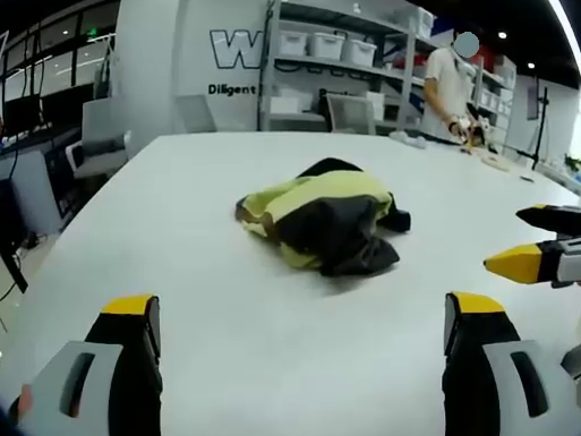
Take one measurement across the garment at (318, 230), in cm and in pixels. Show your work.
True size: about 16.2 cm
Edges: (290, 264), (366, 173)
Apparent size = sqrt((366 - 290)^2 + (264 - 173)^2) = 119 px
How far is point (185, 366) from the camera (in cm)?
15.0
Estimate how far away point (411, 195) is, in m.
0.541
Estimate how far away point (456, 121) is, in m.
1.223
